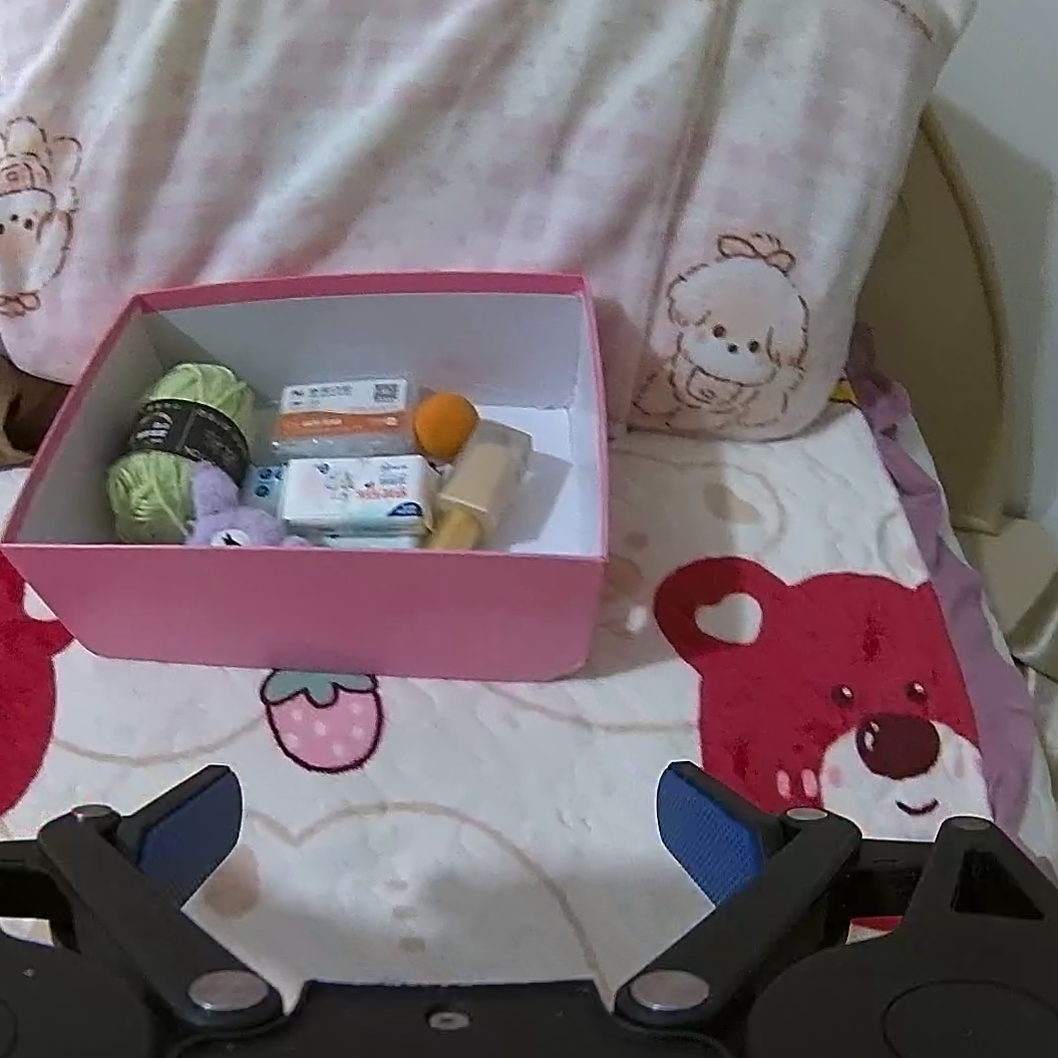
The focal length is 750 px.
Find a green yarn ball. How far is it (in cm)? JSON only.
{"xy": [183, 449], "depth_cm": 38.7}
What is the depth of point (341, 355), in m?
0.46
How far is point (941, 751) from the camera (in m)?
0.33
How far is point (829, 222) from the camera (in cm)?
35.8
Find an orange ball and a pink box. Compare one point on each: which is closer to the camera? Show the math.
Orange ball: at (444, 421), depth ≈ 43.4 cm
Pink box: at (317, 615), depth ≈ 33.6 cm
Compare the depths: 33.6 < 43.4
Closer: pink box
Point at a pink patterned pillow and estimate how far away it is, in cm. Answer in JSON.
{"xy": [436, 132], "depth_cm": 36.9}
